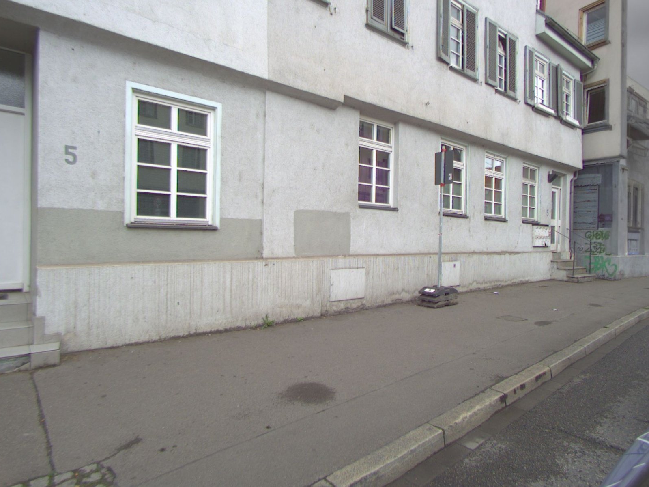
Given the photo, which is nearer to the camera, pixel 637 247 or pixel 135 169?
pixel 135 169

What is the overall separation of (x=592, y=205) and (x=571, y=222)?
117 cm

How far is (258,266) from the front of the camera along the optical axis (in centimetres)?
584

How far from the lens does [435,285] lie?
779 cm

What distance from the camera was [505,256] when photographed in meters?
10.6

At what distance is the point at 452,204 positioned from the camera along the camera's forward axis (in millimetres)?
9362

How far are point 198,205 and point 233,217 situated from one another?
51 cm

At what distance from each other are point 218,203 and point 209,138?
876 mm

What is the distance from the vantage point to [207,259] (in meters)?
5.44

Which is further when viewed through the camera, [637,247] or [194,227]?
[637,247]

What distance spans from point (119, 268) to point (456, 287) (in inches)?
234

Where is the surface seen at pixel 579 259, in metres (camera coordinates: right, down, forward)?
(9.02, 0.56, 14.22)

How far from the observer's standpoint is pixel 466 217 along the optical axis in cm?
960

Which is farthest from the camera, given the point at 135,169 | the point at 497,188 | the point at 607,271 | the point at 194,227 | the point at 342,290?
the point at 607,271

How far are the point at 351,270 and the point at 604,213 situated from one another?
1120 centimetres

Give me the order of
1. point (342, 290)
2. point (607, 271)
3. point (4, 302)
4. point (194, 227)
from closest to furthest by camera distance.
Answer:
point (4, 302) < point (194, 227) < point (342, 290) < point (607, 271)

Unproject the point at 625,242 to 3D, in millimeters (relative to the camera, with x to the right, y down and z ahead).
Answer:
(9960, -44, 13265)

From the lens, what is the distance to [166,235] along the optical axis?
5184mm

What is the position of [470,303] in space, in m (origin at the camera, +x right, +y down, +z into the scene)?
(2.88, 1.14, 7.91)

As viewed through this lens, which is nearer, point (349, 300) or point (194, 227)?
point (194, 227)

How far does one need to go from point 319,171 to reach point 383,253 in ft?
6.66

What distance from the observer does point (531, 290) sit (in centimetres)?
986

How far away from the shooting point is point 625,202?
1314 cm
